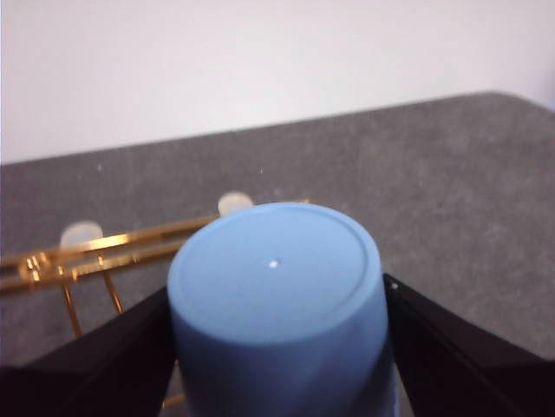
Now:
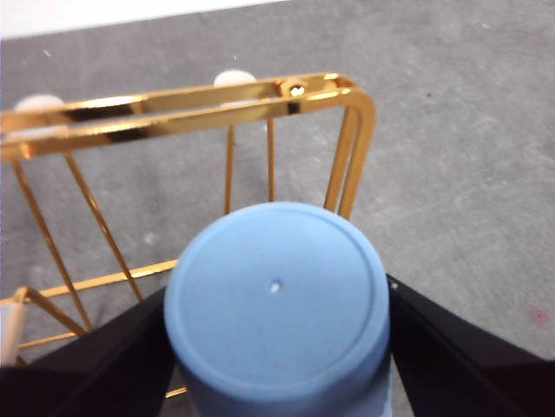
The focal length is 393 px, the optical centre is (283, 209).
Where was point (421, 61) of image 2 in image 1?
[431, 173]
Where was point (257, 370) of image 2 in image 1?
moved
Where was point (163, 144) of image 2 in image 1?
hidden
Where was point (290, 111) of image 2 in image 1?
moved
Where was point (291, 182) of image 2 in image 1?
hidden
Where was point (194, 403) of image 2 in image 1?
on the gripper
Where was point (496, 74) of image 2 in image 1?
[504, 185]
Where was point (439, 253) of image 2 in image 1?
hidden
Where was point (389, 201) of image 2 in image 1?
hidden
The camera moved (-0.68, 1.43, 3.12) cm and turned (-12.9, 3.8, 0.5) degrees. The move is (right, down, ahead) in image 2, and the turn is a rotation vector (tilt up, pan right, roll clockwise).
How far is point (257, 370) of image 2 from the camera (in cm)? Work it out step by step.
Match in image 1: it moved, so can't triangulate
Depth by eye ≈ 8.3 cm
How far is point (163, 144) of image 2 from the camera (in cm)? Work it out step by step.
Match in image 1: hidden, so can't triangulate
Depth by eye ≈ 39.0 cm
